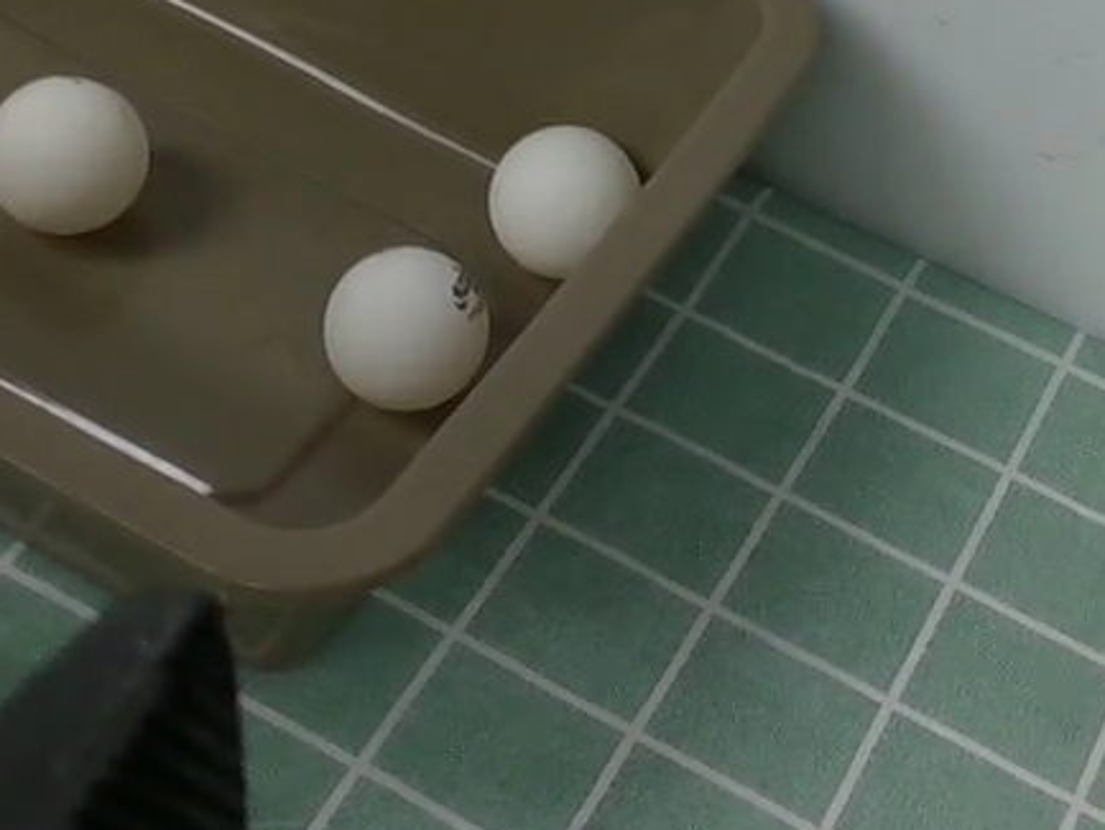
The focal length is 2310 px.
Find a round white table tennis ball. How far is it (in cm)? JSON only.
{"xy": [401, 305], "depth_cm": 55.2}
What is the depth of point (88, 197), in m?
0.58
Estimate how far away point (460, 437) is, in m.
0.47
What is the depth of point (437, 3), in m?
0.62
